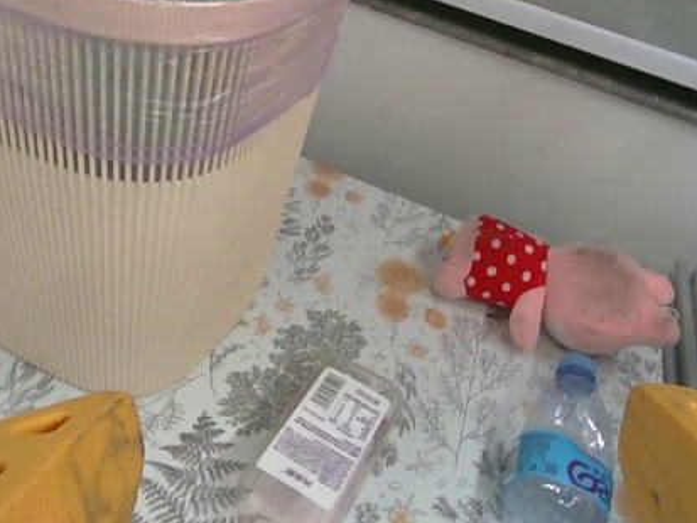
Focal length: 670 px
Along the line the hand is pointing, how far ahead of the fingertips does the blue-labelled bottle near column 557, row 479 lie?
23 cm.

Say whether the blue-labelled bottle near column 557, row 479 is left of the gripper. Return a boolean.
false

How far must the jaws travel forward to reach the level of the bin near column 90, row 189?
22 cm.

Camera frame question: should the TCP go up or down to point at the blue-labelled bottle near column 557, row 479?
Down, in its own frame.

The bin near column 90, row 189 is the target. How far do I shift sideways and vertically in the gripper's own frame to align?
Go 14 cm left and 8 cm down.

